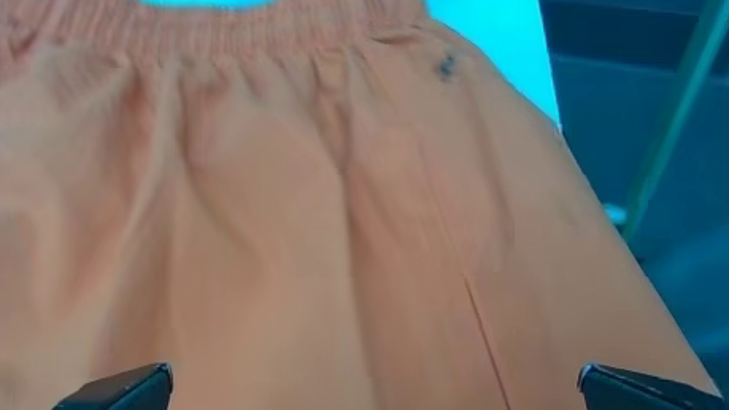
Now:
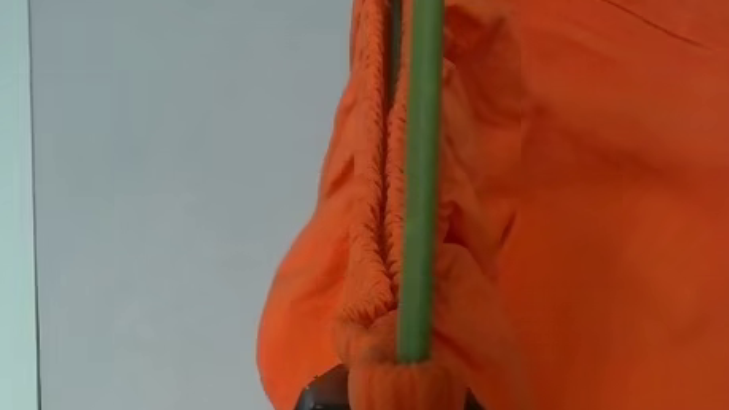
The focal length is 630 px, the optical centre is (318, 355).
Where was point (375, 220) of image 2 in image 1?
moved
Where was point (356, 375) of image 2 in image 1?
moved
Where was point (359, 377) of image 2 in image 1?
moved
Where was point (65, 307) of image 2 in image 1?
out of view
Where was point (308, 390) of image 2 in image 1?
on the gripper
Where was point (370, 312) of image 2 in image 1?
moved
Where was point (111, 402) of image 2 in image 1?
out of view
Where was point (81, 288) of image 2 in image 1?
out of view
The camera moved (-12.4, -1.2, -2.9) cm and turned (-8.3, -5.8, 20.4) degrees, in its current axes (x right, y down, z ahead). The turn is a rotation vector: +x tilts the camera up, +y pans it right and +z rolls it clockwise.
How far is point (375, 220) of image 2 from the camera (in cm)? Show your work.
In image 1: it moved, so can't triangulate
Estimated depth ≈ 8.0 cm
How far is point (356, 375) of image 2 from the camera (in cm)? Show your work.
In image 1: it moved, so can't triangulate
Estimated depth ≈ 6.6 cm
